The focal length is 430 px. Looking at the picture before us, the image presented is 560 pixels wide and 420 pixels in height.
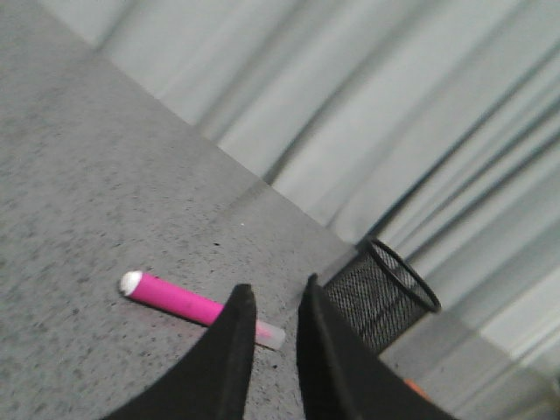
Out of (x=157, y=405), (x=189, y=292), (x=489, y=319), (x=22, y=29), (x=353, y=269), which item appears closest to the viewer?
(x=157, y=405)

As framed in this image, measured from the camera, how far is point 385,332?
1.235 ft

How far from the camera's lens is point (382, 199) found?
2.427 ft

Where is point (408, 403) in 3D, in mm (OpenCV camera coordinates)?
(19, 31, 63)

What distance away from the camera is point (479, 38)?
2.070 feet

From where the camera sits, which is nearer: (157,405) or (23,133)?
(157,405)

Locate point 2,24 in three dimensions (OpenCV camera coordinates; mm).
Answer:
(-276, -165, 427)

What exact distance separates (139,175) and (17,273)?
19.0 cm

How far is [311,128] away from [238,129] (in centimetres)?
11.0

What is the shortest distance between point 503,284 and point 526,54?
477 mm

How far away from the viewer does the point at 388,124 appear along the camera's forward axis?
2.188ft

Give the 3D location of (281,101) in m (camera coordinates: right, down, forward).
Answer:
(0.001, -0.132, 0.631)

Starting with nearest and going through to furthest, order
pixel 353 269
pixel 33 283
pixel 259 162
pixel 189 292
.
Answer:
pixel 33 283 < pixel 189 292 < pixel 353 269 < pixel 259 162

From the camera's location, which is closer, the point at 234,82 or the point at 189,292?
the point at 189,292

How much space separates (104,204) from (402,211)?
551 mm

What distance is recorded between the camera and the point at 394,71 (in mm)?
630

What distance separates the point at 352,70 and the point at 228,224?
0.31 metres

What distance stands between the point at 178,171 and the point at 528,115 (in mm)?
583

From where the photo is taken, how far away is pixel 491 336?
968mm

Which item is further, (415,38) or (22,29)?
(415,38)

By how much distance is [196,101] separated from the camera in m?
0.61

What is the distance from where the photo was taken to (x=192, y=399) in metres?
0.06

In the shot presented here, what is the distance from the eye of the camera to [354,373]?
70 mm
